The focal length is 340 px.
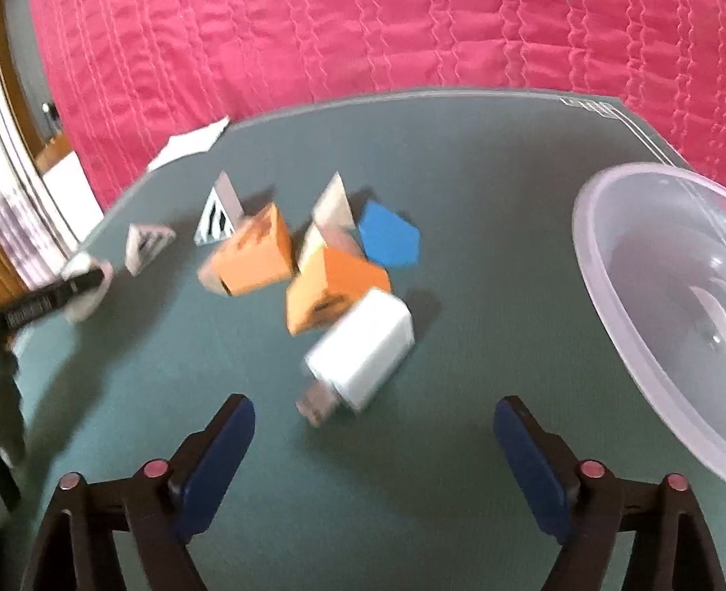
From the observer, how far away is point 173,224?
0.30m

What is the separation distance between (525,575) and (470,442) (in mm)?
61

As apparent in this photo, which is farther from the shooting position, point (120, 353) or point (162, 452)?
point (120, 353)

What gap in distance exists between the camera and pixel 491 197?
0.22m

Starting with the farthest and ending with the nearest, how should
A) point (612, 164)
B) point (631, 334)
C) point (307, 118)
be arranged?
point (307, 118)
point (612, 164)
point (631, 334)

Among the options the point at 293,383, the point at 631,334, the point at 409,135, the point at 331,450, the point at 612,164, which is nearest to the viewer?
the point at 631,334

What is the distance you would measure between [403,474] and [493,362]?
0.06m

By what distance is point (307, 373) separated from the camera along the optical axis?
6.26 inches

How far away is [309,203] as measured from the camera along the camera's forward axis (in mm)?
262

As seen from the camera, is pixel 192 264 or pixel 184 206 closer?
pixel 192 264

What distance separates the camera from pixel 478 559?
0.293 feet

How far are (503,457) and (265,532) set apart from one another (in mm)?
101

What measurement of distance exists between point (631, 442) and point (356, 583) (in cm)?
12.4

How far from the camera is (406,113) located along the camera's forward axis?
0.36 meters

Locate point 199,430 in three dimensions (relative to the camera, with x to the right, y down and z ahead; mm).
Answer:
(-84, 67, 148)

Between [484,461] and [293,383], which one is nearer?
[484,461]

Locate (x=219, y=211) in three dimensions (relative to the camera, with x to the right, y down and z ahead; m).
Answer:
(-0.110, -0.065, 0.239)

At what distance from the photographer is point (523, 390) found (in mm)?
129

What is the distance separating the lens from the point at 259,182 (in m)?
0.31

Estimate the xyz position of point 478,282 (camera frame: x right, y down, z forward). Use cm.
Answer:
(6.1, -0.7, 17.3)

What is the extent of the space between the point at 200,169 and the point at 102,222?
183mm

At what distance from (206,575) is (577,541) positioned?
0.14 metres

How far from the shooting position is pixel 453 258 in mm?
188
